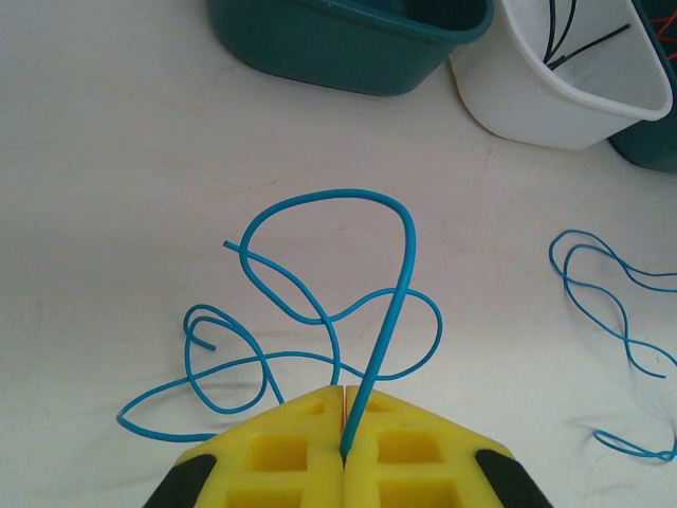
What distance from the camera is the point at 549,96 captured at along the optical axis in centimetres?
25.2

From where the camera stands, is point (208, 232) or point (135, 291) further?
point (208, 232)

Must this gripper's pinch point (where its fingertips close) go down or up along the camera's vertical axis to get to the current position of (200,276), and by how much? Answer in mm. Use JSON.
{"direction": "up", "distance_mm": 25}

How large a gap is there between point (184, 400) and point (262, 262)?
0.219 ft

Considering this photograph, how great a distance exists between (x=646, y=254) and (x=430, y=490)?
1.180 feet

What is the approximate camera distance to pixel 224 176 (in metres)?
0.202

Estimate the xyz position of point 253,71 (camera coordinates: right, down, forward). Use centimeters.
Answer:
(-4.8, -10.2, 23.2)

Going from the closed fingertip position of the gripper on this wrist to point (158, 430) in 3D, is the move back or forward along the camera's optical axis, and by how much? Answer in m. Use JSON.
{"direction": "forward", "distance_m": 0.060}

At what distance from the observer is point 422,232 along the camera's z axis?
241 millimetres

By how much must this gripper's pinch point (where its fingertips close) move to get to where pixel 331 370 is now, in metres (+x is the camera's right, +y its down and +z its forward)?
(-0.005, 0.018, 0.095)

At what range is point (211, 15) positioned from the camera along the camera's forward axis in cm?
22.1

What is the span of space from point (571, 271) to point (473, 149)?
0.108m

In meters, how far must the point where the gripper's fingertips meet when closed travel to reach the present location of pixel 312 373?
0.095

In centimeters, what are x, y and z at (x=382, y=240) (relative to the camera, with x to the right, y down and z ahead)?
(2.4, -0.7, 22.7)

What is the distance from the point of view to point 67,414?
0.473 feet

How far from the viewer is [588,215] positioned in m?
0.315

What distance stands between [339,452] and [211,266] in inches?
5.31

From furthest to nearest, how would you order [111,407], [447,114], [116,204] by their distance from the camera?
[447,114] → [116,204] → [111,407]

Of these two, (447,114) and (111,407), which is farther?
(447,114)

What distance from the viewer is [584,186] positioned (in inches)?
12.87

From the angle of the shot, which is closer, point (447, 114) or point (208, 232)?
point (208, 232)

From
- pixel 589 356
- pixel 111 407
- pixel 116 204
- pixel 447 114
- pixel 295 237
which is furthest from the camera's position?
pixel 447 114

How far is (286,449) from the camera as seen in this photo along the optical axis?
0.237ft

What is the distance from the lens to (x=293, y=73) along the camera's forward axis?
0.232 meters

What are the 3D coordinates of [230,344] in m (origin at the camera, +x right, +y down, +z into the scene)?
(-0.046, 0.038, 0.175)

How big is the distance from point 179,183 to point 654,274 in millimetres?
349

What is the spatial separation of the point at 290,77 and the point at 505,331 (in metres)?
0.191
